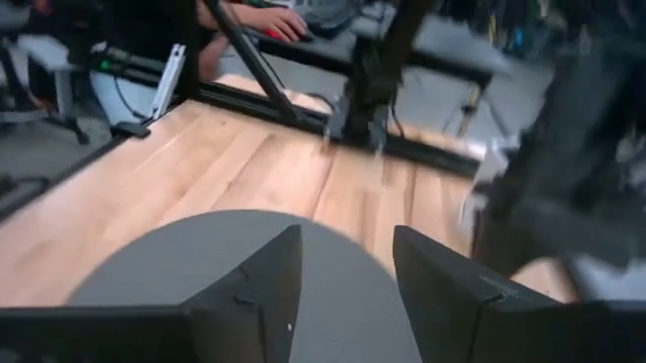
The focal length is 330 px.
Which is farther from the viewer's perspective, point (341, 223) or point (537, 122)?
point (341, 223)

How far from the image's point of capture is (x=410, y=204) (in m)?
0.556

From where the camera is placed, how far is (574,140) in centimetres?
22.4

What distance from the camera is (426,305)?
0.271 ft

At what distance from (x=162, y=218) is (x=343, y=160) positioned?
0.330 meters

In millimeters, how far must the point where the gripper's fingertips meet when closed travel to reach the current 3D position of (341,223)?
376

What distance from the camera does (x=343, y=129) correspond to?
0.663 m

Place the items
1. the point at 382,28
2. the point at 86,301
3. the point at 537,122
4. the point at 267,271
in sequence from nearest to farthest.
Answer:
the point at 267,271 → the point at 537,122 → the point at 86,301 → the point at 382,28

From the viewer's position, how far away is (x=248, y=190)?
1.639 ft

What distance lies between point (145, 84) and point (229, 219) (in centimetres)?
43.5

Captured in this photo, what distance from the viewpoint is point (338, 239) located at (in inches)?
17.92

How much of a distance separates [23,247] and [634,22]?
557mm

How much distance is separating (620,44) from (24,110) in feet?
7.139

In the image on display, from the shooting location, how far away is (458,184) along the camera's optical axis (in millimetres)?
637

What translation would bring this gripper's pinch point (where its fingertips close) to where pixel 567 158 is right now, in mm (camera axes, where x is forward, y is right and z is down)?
(118, 163, -36)

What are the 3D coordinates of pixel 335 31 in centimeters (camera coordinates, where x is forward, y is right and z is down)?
(105.4, 4.9, -49.1)

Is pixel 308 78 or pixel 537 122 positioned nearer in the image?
pixel 537 122

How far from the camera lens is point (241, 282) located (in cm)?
6.5

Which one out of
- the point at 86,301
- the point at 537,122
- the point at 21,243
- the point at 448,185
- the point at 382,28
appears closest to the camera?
the point at 537,122

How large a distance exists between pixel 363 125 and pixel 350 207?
20.6 centimetres

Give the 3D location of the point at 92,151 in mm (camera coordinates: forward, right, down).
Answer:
(495, -348, -49)

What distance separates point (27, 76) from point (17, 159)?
0.486 metres

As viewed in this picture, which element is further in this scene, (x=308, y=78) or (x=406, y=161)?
(x=308, y=78)

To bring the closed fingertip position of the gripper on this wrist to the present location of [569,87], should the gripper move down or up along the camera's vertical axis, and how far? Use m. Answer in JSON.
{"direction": "up", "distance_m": 0.086}

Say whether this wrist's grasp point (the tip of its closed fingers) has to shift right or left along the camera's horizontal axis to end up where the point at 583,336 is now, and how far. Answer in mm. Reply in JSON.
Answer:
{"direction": "right", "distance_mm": 22}

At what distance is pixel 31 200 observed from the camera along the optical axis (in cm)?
40.1

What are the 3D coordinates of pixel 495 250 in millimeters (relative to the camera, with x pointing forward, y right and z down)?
(252, 136, 52)
